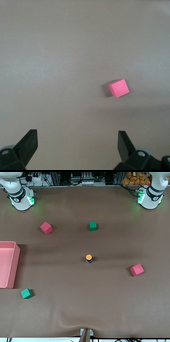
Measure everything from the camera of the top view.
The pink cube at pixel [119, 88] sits twenty-two inches from the camera.
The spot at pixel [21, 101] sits twenty-four inches from the camera.
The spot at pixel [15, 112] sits twenty-four inches from the camera.
